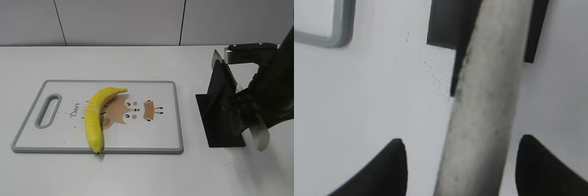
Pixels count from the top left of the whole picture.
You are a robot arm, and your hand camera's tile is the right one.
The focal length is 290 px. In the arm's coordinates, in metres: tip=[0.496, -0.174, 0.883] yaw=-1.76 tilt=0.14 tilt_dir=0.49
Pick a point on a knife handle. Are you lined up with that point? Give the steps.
Knife handle: pixel (481, 123)
Where the gripper would land: (462, 160)
Error right in the image ≈ 0.008 m
Error up in the image ≈ 0.034 m
Image right, in the arm's axes = (cos(yaw), sin(yaw)) = (cos(-1.76), sin(-1.76)) = (-0.188, -0.982)
Image up, in the arm's axes = (-sin(yaw), cos(yaw)) = (0.982, -0.188)
Move = error right × image right + error up × image up = 0.008 × (-0.188, -0.982) + 0.034 × (0.982, -0.188) = (0.032, -0.014) m
Target = tip + move = (0.496, -0.174) + (0.032, -0.014) = (0.528, -0.188) m
Length of the move = √(0.032² + (-0.014)²) = 0.035 m
Lined up (within 0.02 m)? 0.035 ≥ 0.02, so no
